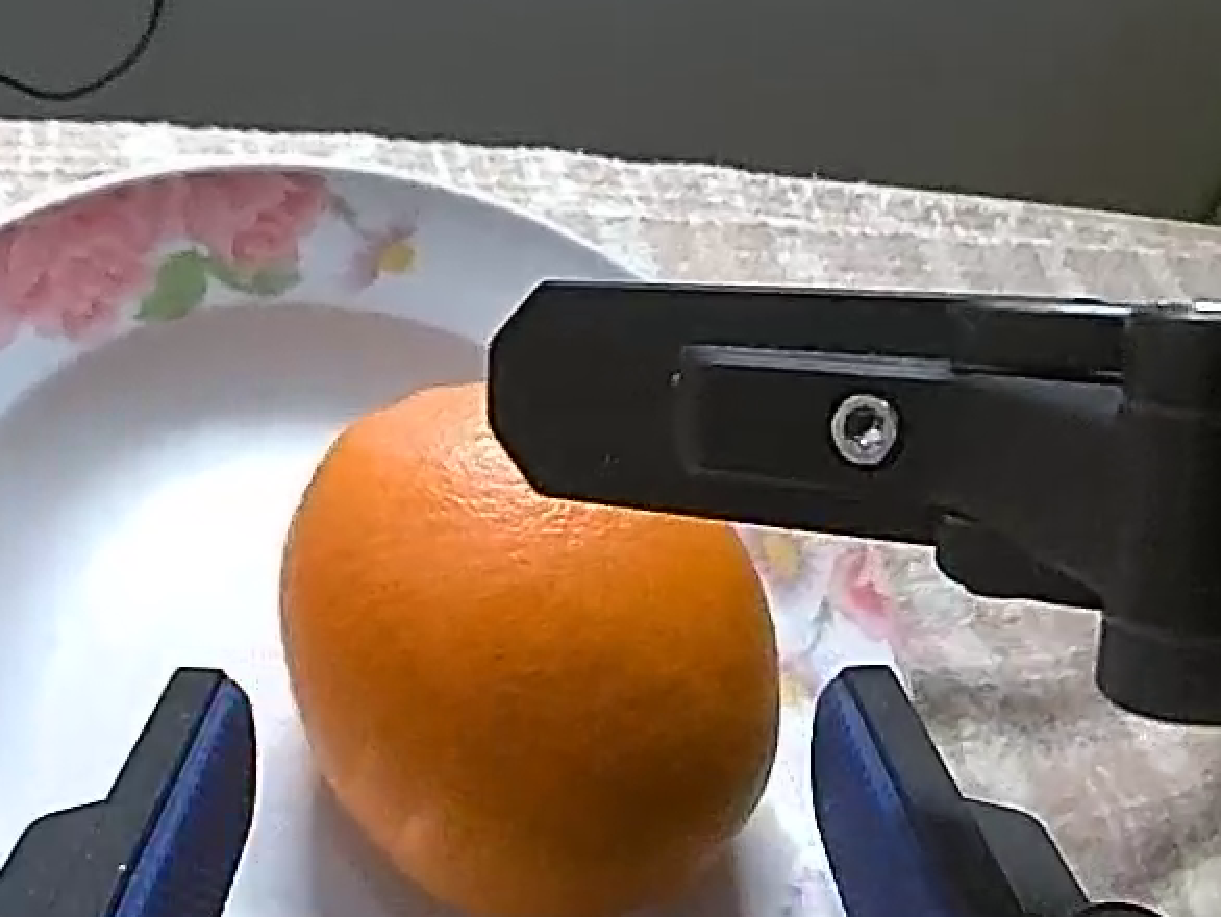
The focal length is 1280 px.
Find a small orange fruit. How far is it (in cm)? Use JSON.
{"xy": [540, 695], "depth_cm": 14.6}
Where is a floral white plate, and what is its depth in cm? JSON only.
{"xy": [32, 488], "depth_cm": 19.7}
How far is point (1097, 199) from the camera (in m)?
0.826
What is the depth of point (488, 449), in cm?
16.3
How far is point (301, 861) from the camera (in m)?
0.180
